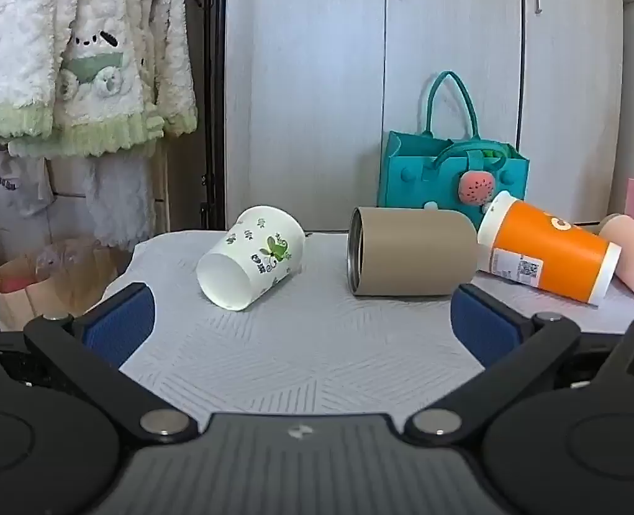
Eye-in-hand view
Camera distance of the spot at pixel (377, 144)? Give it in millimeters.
1006
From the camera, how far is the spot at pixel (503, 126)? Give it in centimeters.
101.3
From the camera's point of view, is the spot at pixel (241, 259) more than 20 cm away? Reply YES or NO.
YES
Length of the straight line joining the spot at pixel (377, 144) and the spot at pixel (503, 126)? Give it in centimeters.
31.8
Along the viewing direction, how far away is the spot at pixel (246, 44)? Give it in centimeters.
90.0
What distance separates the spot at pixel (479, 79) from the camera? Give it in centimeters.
96.5
